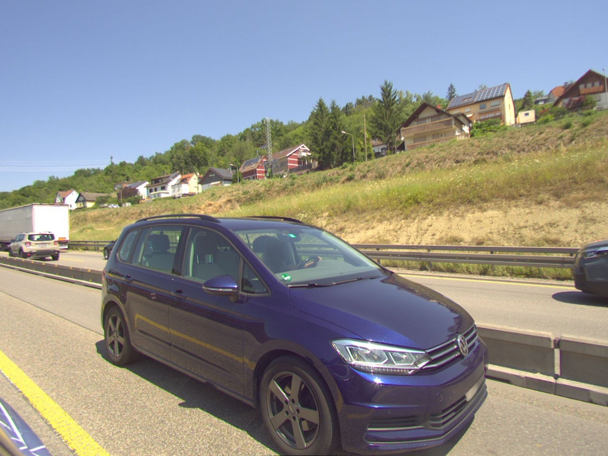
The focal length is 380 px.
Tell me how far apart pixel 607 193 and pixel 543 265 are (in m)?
7.37

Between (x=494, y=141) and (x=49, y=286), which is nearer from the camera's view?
(x=49, y=286)

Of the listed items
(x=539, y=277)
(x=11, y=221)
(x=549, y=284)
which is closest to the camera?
(x=549, y=284)

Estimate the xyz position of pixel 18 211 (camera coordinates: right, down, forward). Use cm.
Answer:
(-2513, -140, 3357)

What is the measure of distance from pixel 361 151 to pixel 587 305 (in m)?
61.1

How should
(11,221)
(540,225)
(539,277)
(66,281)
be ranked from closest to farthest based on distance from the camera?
(539,277), (66,281), (540,225), (11,221)

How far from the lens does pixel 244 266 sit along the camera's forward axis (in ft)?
16.0

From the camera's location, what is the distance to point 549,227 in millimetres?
14662

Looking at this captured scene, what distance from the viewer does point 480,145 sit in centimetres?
3690

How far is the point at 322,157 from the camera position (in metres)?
68.5

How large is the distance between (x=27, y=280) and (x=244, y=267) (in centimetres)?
1199

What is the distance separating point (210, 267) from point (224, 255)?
1132mm

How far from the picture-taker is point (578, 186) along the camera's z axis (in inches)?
621

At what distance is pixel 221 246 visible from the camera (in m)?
4.83

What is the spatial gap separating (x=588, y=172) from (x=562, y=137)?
59.9 feet

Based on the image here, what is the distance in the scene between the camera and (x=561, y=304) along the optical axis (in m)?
7.19

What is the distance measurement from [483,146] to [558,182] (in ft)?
70.5

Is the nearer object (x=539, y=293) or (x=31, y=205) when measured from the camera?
(x=539, y=293)

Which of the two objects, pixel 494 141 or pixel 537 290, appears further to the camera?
pixel 494 141

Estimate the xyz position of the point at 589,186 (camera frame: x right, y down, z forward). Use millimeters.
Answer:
(11779, -1689, 15525)

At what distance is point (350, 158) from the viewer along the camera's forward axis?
65.5 meters

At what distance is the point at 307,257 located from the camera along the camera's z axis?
4.29 metres

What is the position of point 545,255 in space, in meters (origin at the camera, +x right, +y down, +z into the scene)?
(7.55, 0.85, 11.79)
